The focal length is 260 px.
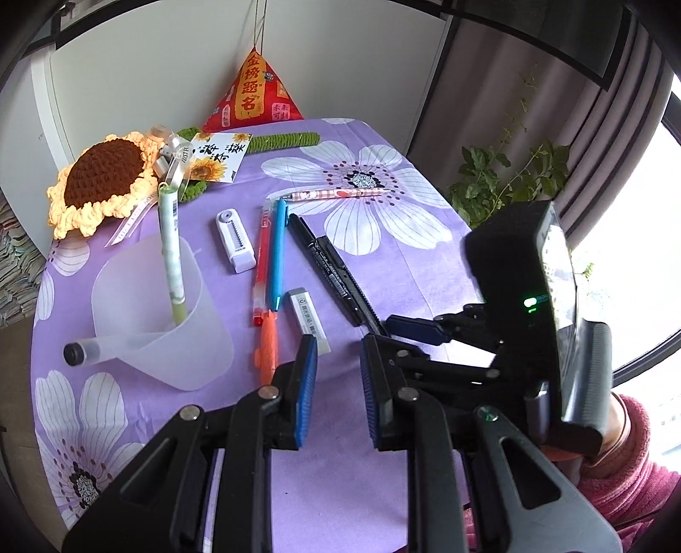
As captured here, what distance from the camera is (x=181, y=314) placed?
151 millimetres

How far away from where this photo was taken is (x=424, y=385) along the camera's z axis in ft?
0.426

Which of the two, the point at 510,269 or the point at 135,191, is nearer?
the point at 510,269

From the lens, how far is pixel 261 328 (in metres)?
0.204

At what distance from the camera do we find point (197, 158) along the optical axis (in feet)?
0.895

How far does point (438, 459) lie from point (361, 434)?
0.140 metres

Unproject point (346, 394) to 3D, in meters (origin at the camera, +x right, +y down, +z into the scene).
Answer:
(0.003, 0.089, 0.186)

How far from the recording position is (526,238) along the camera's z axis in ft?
0.202

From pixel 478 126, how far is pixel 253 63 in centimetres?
64.5

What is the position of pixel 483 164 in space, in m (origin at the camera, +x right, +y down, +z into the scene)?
(0.310, -0.248, 0.473)

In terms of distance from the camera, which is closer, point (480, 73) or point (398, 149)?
point (480, 73)

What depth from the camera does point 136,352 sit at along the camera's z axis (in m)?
0.090

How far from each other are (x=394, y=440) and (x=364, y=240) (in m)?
0.229

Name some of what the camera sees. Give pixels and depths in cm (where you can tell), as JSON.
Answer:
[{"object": "green crocheted strip", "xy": [283, 141], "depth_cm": 34.3}, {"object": "potted plant", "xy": [507, 179]}, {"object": "orange cutter", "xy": [267, 351], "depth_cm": 18.4}, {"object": "red pyramid cushion", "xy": [256, 94], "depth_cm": 39.3}, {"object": "blue pen", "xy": [278, 255], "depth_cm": 23.7}, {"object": "crocheted sunflower", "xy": [102, 181]}]

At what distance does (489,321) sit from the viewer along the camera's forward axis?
8.1 cm

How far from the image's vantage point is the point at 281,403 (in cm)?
7.9

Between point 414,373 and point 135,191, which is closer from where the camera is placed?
point 414,373

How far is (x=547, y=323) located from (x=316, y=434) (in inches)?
6.48
